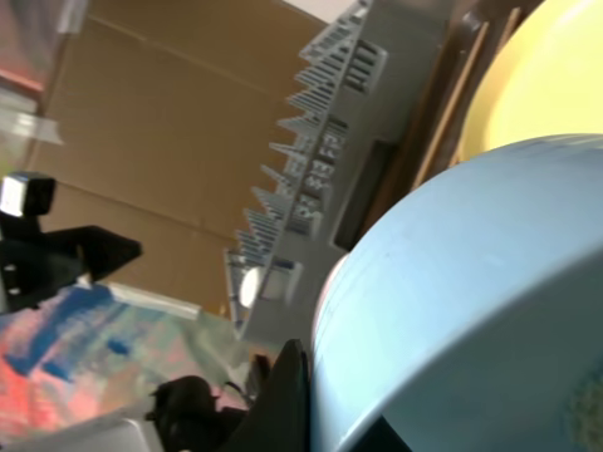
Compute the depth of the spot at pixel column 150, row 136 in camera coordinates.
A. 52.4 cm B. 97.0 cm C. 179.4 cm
B
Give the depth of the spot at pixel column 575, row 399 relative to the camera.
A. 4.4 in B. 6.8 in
A
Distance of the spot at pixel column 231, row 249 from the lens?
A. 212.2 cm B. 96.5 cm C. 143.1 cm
B
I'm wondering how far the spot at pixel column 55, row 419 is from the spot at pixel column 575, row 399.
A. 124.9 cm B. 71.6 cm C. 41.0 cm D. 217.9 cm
A
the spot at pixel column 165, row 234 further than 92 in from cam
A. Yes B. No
B
